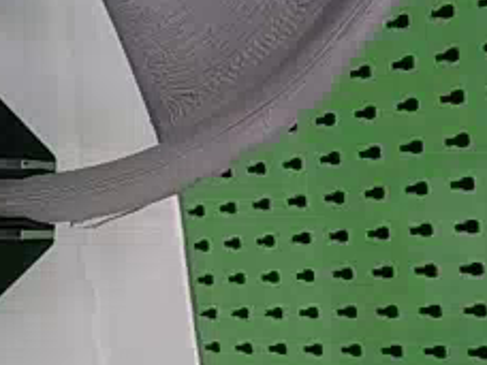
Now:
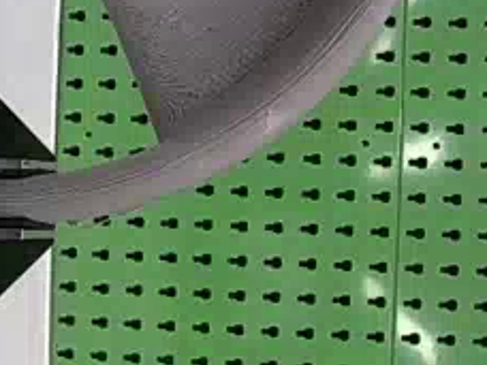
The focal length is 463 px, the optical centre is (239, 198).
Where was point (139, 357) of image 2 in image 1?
[286, 348]
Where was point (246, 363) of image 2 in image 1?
[407, 350]
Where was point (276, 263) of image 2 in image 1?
[426, 231]
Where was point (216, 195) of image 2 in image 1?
[343, 162]
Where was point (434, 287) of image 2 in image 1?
out of view
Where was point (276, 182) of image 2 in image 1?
[413, 134]
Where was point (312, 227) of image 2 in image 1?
[466, 181]
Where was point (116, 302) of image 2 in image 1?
[254, 291]
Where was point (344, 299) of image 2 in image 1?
out of view
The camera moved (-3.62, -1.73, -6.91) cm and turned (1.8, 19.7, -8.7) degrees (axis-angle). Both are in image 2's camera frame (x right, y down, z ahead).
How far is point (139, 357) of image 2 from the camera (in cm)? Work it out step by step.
In image 1: (286, 348)
Lens distortion: small
With the camera's turn undone = (286, 348) rotated by (-1.8, -19.7, 8.7) degrees = (99, 363)
Shift in x = 99 - 139 = -40 px
Pixels from centre = 99 - 239 = -140 px
Depth = (focal length * move right - pixels from centre * move ahead) / shift = (463 * (-3.62) - (-140) * (-6.91)) / (-40) = (-1676.06 - 967.4) / (-40) = -2643.46 / (-40) = 66.1 cm
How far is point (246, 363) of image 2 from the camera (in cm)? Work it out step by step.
In image 1: (407, 350)
Lens distortion: small
With the camera's turn undone = (407, 350) rotated by (-1.8, -19.7, 8.7) degrees = (218, 369)
Shift in x = 218 - 246 = -28 px
Pixels from centre = 218 - 239 = -21 px
Depth = (focal length * move right - pixels from centre * move ahead) / shift = (463 * (-3.62) - (-21) * (-6.91)) / (-28) = (-1676.06 - 145.11) / (-28) = -1821.17 / (-28) = 65.0 cm
